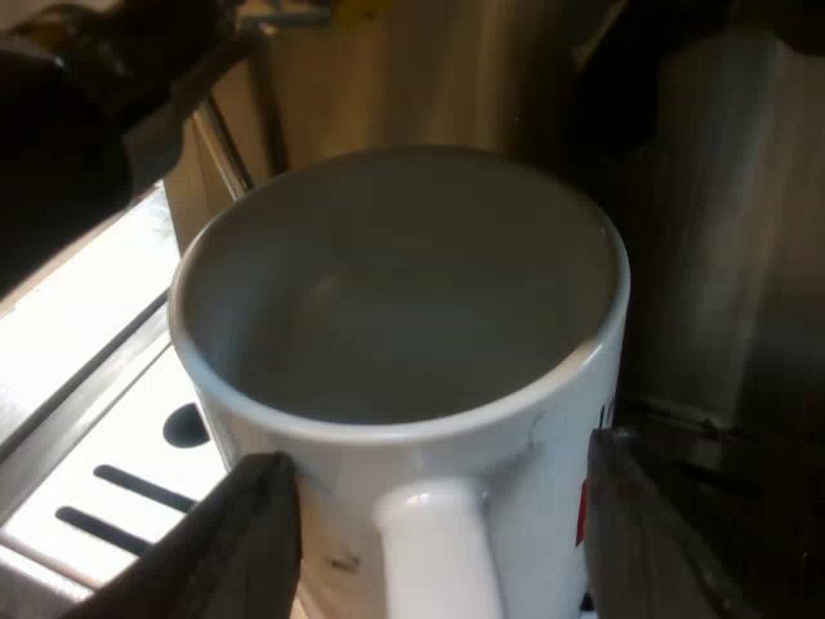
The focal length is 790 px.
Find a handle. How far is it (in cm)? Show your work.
Location: (440, 568)
Edge pixels: (385, 560), (488, 546)
Span in the image = sqrt((488 - 385)^2 + (560 - 546)^2) = 104 px
Real span ≈ 1.5 cm
Distance from the camera = focal length * real span / span in the image = 790 * 1.5 / 104 = 11.4 cm
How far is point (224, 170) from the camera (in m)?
0.242
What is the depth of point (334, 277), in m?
0.173
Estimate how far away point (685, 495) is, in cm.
9.0
